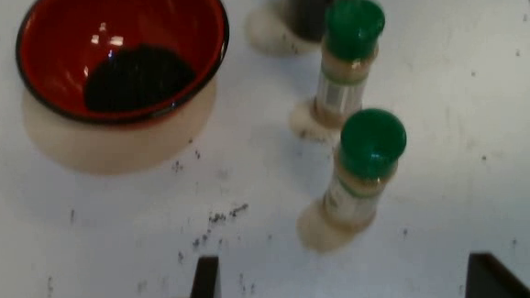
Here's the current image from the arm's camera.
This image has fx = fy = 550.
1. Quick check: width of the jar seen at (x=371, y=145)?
35 mm, roughly.
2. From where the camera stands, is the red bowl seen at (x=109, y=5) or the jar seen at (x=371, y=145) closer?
The jar sits closer.
